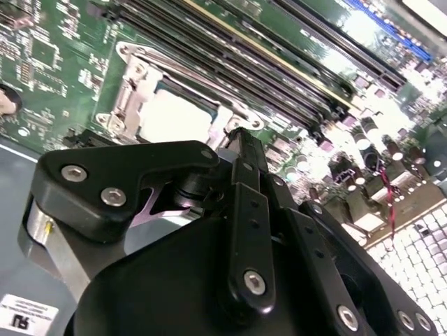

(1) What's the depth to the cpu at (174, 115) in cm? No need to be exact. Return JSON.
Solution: {"estimate_cm": 18}
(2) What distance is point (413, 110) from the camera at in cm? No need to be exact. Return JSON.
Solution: {"estimate_cm": 17}
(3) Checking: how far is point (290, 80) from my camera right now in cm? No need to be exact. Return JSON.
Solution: {"estimate_cm": 17}
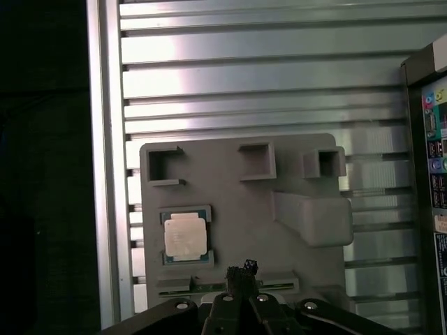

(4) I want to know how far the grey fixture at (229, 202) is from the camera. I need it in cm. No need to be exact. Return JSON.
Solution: {"estimate_cm": 30}
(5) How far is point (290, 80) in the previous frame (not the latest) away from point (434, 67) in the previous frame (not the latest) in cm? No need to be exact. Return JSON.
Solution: {"estimate_cm": 8}
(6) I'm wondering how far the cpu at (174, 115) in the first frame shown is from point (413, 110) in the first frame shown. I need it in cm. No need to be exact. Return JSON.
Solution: {"estimate_cm": 15}
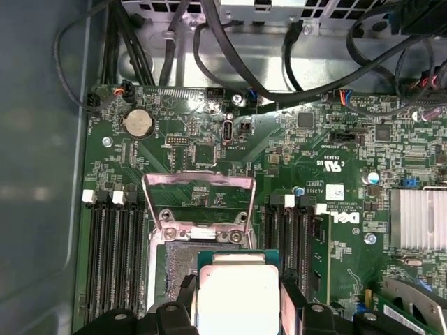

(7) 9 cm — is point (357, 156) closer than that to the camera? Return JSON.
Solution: {"estimate": false}
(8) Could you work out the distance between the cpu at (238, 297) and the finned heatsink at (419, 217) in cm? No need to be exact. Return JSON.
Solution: {"estimate_cm": 14}
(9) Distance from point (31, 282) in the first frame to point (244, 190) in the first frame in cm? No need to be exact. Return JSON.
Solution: {"estimate_cm": 16}
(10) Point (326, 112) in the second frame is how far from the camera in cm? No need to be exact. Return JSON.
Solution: {"estimate_cm": 32}
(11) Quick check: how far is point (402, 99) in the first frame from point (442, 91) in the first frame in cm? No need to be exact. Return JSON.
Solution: {"estimate_cm": 2}
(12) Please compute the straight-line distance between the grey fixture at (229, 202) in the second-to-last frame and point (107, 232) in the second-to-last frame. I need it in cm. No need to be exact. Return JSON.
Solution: {"estimate_cm": 14}
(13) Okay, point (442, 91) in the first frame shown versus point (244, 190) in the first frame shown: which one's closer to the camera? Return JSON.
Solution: {"estimate": "point (244, 190) in the first frame shown"}
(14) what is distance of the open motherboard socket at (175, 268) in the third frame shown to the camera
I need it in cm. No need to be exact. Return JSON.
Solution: {"estimate_cm": 20}
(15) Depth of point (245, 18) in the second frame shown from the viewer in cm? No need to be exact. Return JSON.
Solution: {"estimate_cm": 32}
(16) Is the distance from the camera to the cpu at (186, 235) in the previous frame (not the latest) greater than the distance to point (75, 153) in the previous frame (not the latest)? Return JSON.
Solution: {"estimate": false}
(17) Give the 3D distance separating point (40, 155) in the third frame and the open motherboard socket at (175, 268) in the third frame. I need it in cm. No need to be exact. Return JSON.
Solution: {"estimate_cm": 11}
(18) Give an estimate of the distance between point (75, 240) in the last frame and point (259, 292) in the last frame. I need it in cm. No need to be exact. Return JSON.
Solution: {"estimate_cm": 14}
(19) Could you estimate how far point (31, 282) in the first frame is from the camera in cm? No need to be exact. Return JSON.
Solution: {"estimate_cm": 17}
